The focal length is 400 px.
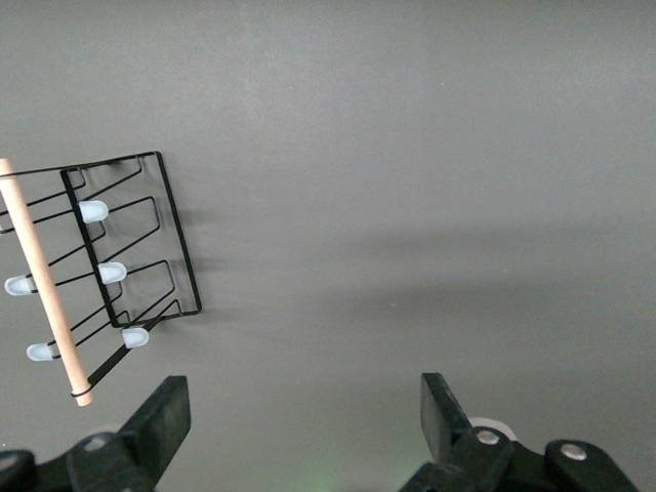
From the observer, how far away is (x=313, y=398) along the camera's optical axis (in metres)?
0.596

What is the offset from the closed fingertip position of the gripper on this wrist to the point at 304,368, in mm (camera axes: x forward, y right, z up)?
(419, -28, -111)

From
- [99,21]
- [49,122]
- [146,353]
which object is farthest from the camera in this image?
[146,353]

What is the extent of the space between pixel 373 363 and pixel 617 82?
47.5cm

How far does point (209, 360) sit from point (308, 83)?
1.336ft

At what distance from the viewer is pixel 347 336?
0.568m

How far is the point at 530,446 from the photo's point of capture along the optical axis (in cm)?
61.1

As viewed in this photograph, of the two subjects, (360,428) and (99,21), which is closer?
(99,21)

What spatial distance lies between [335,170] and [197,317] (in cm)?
28.4

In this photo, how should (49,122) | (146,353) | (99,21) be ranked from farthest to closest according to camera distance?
(146,353), (49,122), (99,21)

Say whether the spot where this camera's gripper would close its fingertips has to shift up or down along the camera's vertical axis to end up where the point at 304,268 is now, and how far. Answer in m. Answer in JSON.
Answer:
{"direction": "up", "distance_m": 0.038}

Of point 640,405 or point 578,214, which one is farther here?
point 640,405

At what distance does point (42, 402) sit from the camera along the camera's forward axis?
1.996 ft

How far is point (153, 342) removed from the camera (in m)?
0.578

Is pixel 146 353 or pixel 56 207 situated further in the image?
pixel 146 353

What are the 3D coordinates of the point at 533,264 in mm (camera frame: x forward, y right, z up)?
(535, 274, -20)

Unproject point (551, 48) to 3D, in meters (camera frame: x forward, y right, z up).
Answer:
(0.466, 0.261, 0.239)

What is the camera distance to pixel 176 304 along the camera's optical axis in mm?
560

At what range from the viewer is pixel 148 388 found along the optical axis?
59.8 centimetres

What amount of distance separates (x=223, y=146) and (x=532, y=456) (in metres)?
0.479

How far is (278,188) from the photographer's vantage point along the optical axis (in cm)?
51.5

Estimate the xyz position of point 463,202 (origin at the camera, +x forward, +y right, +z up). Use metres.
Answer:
(0.515, 0.172, 0.062)

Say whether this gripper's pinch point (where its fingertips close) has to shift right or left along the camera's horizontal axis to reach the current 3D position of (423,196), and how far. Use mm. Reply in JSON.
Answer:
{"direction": "right", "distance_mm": 130}

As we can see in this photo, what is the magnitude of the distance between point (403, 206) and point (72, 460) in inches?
18.17

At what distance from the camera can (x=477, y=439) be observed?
0.104 metres

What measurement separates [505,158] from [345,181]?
204mm

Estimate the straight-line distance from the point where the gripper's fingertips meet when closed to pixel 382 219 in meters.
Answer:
0.381
